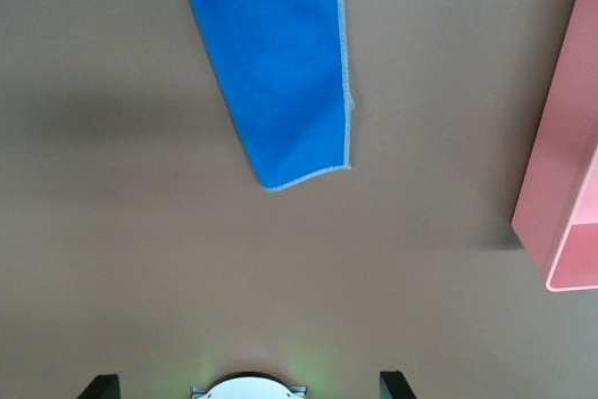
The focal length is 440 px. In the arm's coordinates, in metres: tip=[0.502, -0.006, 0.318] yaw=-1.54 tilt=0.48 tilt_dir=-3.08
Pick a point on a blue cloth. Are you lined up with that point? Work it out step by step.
Blue cloth: at (267, 1)
Spot straight below the gripper: (261, 95)
Error right in the image ≈ 0.008 m
Error up in the image ≈ 0.084 m
Image right, in the arm's axes = (cos(yaw), sin(yaw)) = (cos(-1.54), sin(-1.54)) = (0.031, -1.000)
Image up, in the arm's axes = (-sin(yaw), cos(yaw)) = (1.000, 0.031)
Move = error right × image right + error up × image up = 0.008 × (0.031, -1.000) + 0.084 × (1.000, 0.031) = (0.084, -0.005) m
New position = tip + move = (0.502, -0.006) + (0.084, -0.005) = (0.586, -0.011) m
Distance to move = √(0.084² + (-0.005)²) = 0.084 m
Lined up (within 0.02 m)? 0.084 ≥ 0.02, so no
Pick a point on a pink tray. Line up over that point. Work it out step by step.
Pink tray: at (588, 106)
Spot straight below the gripper: (261, 95)
Error right in the image ≈ 0.284 m
Error up in the image ≈ 0.008 m (measured in the arm's xy plane; from this camera angle, the point appears below the landing spot)
Image right, in the arm's axes = (cos(yaw), sin(yaw)) = (cos(-1.54), sin(-1.54)) = (0.031, -1.000)
Image up, in the arm's axes = (-sin(yaw), cos(yaw)) = (1.000, 0.031)
Move = error right × image right + error up × image up = 0.284 × (0.031, -1.000) + 0.008 × (1.000, 0.031) = (0.017, -0.284) m
New position = tip + move = (0.502, -0.006) + (0.017, -0.284) = (0.519, -0.290) m
Distance to move = √(0.017² + (-0.284)²) = 0.285 m
Lined up before the move (within 0.02 m)? 0.285 ≥ 0.02, so no
